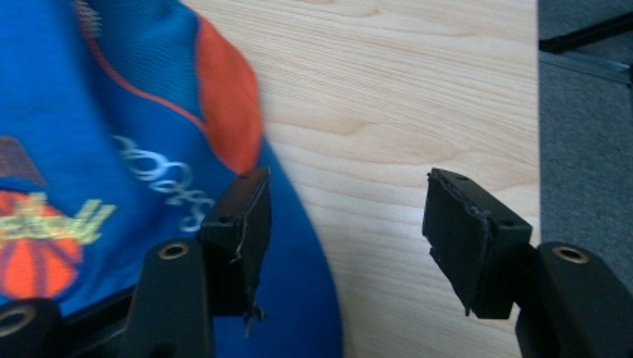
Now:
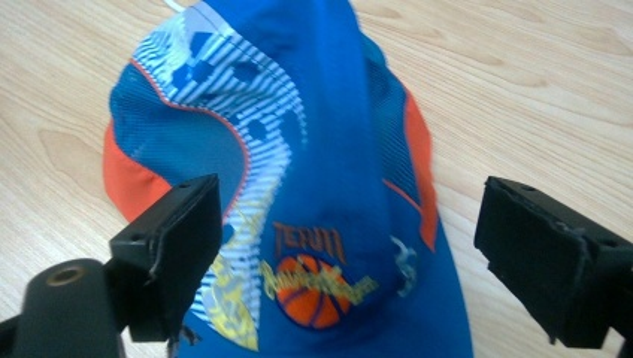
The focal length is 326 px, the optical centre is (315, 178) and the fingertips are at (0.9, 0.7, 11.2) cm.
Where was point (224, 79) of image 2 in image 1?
out of view
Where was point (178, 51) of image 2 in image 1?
out of view
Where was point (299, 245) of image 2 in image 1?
out of view
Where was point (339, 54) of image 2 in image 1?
out of view
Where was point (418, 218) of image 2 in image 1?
[197, 132]
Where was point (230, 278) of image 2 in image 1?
out of view
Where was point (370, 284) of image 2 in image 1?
[103, 208]
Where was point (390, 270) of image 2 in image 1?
[125, 183]
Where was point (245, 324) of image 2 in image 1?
out of view
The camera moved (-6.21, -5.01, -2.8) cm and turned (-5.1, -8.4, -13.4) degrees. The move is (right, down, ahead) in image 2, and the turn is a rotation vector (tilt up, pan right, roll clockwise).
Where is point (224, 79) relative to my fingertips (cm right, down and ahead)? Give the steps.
Same point in image 1: out of view, so can't triangulate
Depth ~ 14.6 cm
Right of the camera = (x - centre x) * depth / focal length = (224 - 315) * 14.6 / 326 = -4.1 cm
Down from the camera = (y - centre y) * depth / focal length = (79 - 178) * 14.6 / 326 = -4.4 cm
From the fingertips = (right, down, depth) - fingertips = (-4.1, -4.4, 14.6) - (0.9, 0.7, 11.2) = (-5.0, -5.1, 3.4) cm
Between the fingers? no
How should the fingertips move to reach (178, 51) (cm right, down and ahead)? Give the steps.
Same point in image 1: out of view, so can't triangulate
Depth ~ 15.3 cm
Right of the camera = (x - centre x) * depth / focal length = (178 - 315) * 15.3 / 326 = -6.4 cm
Down from the camera = (y - centre y) * depth / focal length = (51 - 178) * 15.3 / 326 = -6.0 cm
From the fingertips = (right, down, depth) - fingertips = (-6.4, -6.0, 15.3) - (0.9, 0.7, 11.2) = (-7.3, -6.7, 4.1) cm
Between the fingers? no
